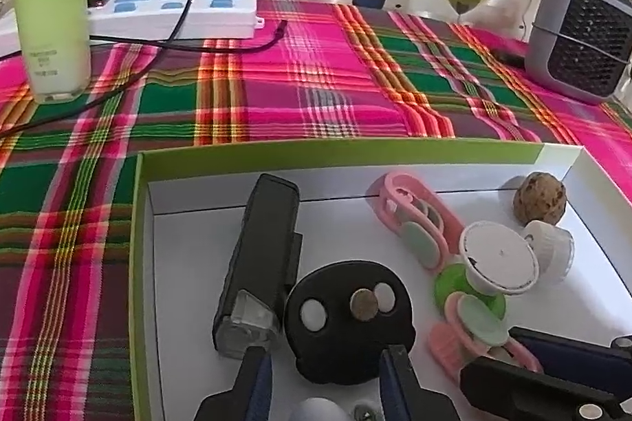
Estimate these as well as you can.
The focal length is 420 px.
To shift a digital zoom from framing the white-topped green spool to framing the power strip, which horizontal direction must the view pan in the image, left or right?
left
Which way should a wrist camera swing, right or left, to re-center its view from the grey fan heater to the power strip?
left
